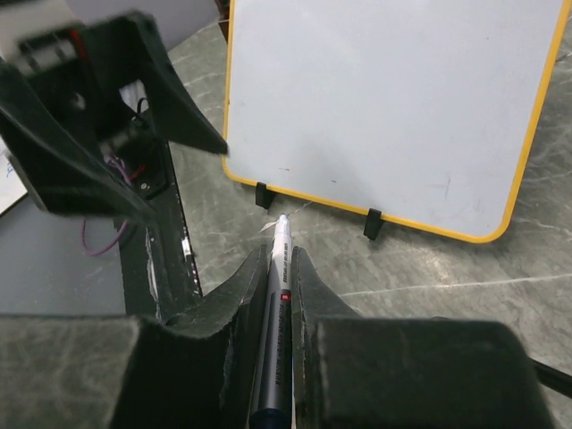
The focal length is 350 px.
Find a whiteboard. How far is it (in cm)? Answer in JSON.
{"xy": [396, 107], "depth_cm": 34.2}
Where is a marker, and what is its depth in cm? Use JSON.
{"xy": [271, 410], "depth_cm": 8.5}
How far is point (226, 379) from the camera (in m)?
0.062
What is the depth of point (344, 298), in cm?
37.8
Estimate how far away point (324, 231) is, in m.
0.420
